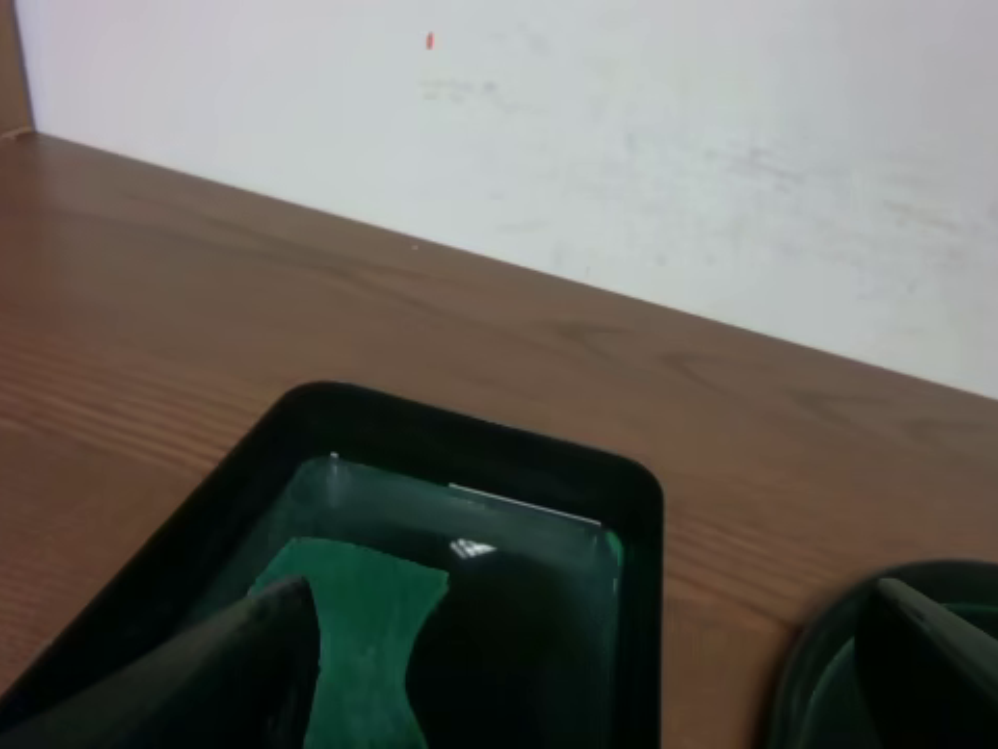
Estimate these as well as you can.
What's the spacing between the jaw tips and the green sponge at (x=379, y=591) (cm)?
20.6

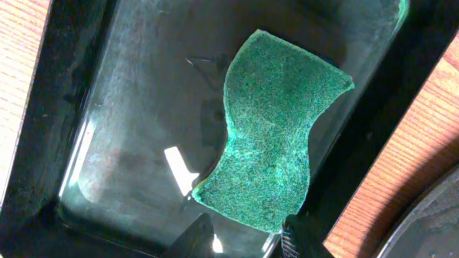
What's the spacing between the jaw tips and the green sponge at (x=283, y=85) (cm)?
8.1

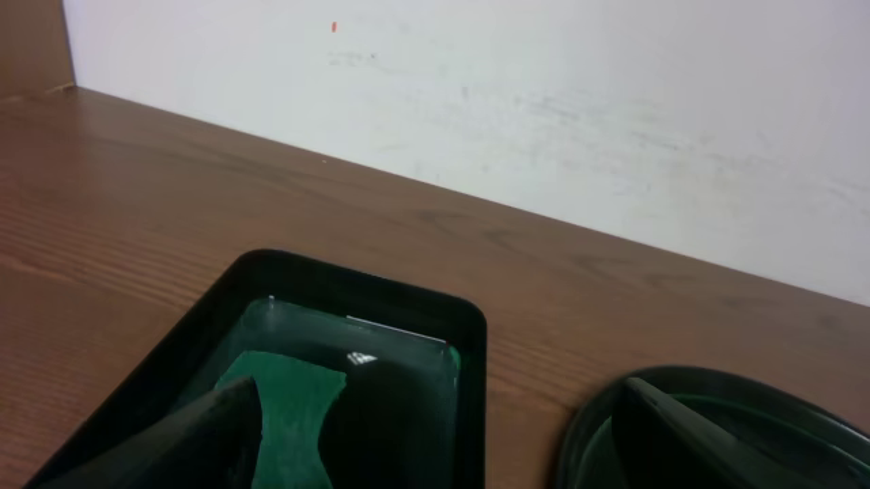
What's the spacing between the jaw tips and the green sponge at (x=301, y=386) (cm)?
20.7

